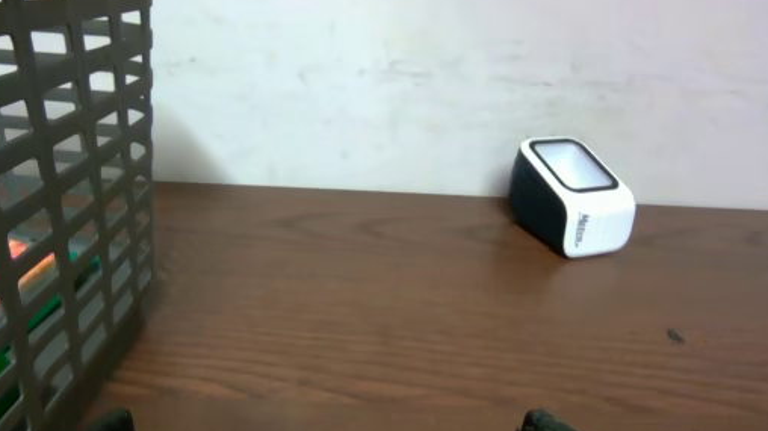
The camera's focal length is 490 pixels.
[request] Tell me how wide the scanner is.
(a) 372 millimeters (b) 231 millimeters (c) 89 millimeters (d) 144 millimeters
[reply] d
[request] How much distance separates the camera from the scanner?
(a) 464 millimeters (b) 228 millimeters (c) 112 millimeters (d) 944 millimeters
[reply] a
